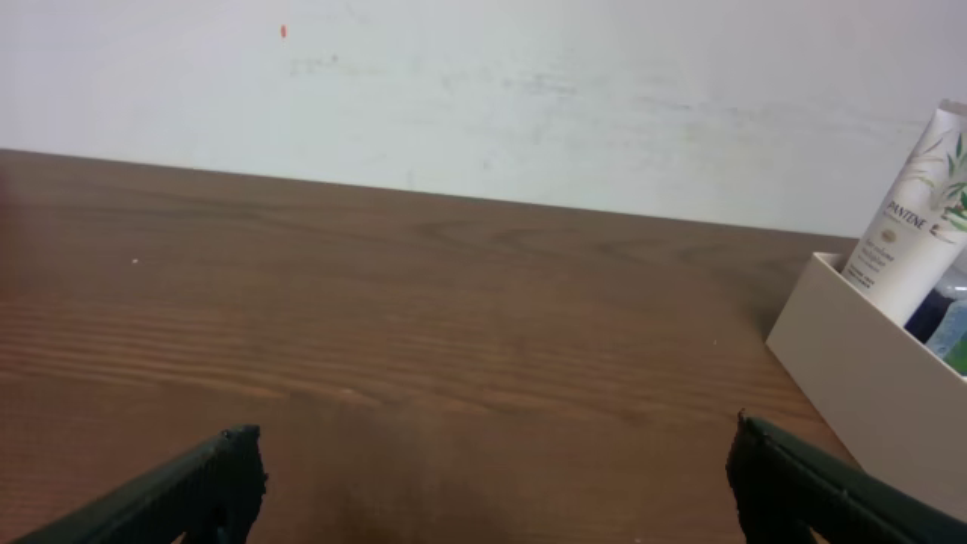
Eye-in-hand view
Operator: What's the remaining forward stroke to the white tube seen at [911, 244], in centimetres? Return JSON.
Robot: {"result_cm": 21.8}
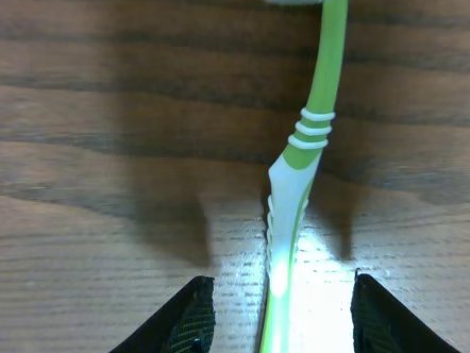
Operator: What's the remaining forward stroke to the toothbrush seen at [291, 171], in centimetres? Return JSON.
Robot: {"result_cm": 0.5}
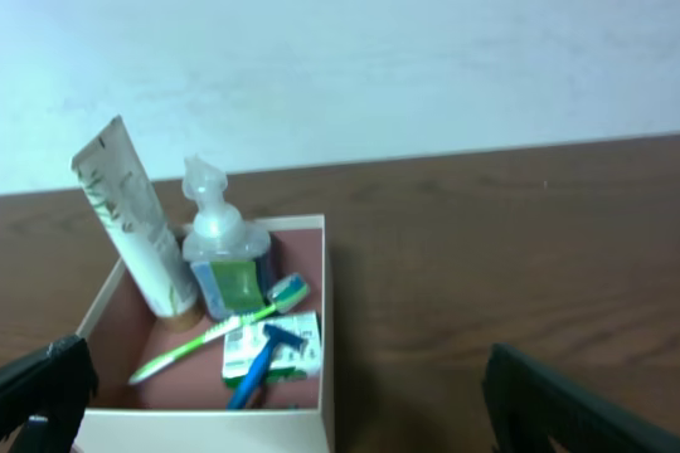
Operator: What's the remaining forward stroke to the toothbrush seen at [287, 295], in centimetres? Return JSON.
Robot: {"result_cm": 23.3}
